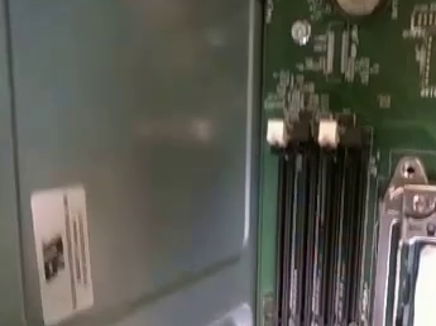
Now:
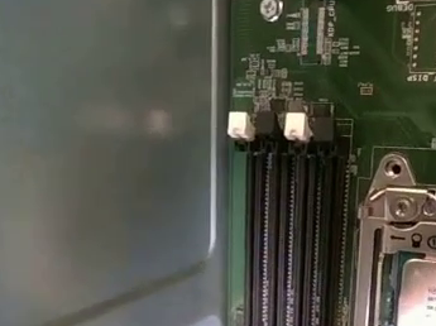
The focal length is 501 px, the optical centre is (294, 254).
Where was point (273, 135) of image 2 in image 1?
[307, 142]
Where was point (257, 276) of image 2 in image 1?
[286, 265]
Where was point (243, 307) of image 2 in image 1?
[272, 294]
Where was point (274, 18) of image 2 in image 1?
[304, 40]
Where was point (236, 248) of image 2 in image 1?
[267, 241]
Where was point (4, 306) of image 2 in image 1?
[109, 281]
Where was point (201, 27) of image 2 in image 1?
[241, 47]
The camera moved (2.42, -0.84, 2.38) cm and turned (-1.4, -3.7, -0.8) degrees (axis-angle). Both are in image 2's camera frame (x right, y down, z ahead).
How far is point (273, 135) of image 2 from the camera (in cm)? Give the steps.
Same point in image 1: (307, 142)
Lens distortion: small
With the camera's turn undone = (307, 142) rotated by (1.4, 3.7, 0.8) degrees = (341, 129)
Parallax in x = 341 - 273 = 68 px
Pixels from centre = 341 - 294 = 47 px
Depth = (focal length * move right - pixels from centre * move ahead) / parallax = (501 * 2.42 - 47 * 2.38) / 68 = (1212.42 - 111.86) / 68 = 1100.56 / 68 = 16.2 cm
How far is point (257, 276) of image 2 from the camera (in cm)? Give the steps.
Same point in image 1: (286, 265)
Lens distortion: small
With the camera's turn undone = (286, 265) rotated by (1.4, 3.7, 0.8) degrees = (318, 253)
Parallax in x = 318 - 257 = 61 px
Pixels from centre = 318 - 294 = 24 px
Depth = (focal length * move right - pixels from centre * move ahead) / parallax = (501 * 2.42 - 24 * 2.38) / 61 = (1212.42 - 57.12) / 61 = 1155.3 / 61 = 18.9 cm
